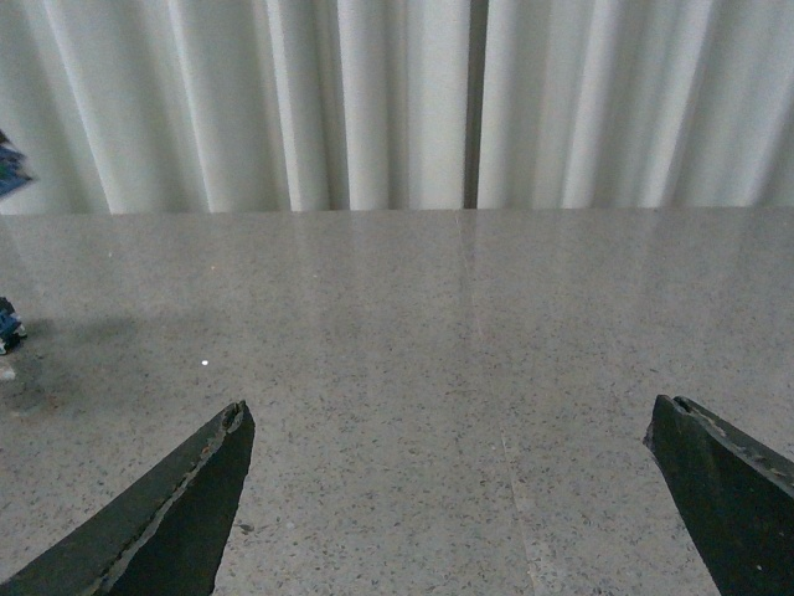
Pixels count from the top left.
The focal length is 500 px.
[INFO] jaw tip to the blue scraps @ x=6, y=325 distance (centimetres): 44.3
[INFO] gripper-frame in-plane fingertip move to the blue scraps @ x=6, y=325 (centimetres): 32.8 left and 14.6 down
